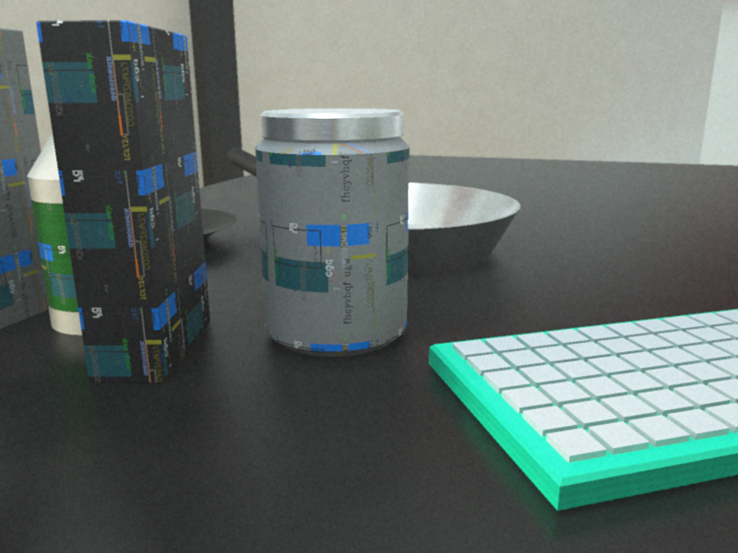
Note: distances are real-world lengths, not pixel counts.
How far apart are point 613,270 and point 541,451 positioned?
1.064 ft

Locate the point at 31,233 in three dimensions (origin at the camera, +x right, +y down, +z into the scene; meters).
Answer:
(-0.224, -0.029, 0.417)

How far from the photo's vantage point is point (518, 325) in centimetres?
40.6

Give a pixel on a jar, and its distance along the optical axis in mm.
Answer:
[333,229], 332 mm

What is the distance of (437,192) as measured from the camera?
683 mm

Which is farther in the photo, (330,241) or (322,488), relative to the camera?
(330,241)

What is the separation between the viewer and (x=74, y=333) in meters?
0.393

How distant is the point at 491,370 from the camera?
0.305 meters

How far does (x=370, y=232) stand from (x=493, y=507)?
0.159 meters

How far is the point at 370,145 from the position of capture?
329 mm

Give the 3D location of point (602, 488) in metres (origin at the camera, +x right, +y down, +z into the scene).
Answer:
(0.086, 0.078, 0.230)

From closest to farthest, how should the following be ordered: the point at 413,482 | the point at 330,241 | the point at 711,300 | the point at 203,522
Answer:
the point at 203,522 → the point at 413,482 → the point at 330,241 → the point at 711,300

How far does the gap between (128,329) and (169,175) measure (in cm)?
8.3

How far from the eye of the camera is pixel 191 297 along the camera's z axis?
1.217 ft

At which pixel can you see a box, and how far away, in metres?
[128, 193], 0.299 metres

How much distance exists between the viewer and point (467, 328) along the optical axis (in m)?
0.401

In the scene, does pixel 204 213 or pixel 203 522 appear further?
pixel 204 213

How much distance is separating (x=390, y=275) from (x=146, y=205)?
0.135 metres

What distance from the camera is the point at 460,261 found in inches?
20.41
